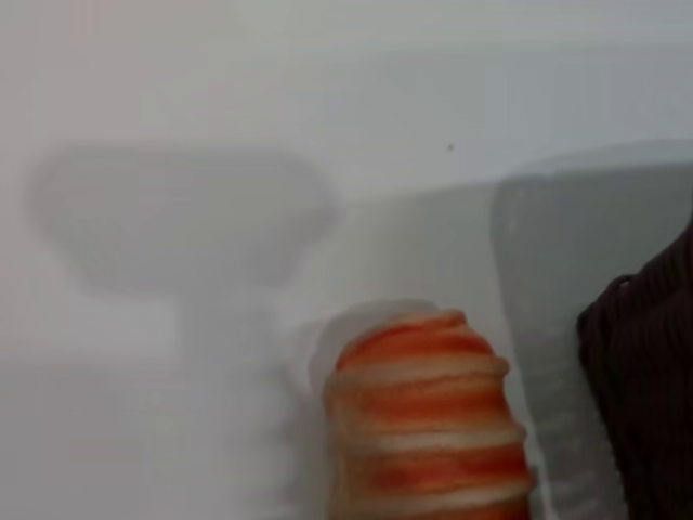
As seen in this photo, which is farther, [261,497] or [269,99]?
[269,99]

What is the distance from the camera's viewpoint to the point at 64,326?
0.725 feet

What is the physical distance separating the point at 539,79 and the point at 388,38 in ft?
0.231

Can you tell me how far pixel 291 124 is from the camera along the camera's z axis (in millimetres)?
260

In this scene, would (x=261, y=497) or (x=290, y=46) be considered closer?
(x=261, y=497)

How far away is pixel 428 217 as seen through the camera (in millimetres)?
260

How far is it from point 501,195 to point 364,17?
9.5cm

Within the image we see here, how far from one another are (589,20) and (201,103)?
0.186 metres

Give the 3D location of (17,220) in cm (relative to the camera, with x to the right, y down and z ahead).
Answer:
(-11.0, -1.5, 22.8)

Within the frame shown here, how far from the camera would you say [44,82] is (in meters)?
0.244

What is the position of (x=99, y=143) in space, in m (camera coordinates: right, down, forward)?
(-0.087, -0.043, 0.242)

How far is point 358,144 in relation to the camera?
263 millimetres

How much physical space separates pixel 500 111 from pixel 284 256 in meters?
0.116

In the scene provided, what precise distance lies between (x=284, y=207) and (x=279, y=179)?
12 millimetres

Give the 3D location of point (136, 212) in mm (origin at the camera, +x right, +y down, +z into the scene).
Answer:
(-72, -18, 237)

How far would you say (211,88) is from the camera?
0.842 ft

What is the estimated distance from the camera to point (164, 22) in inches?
10.20

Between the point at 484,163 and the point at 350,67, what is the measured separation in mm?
68

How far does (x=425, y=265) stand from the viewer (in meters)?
0.254

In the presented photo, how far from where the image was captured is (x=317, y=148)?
0.259m
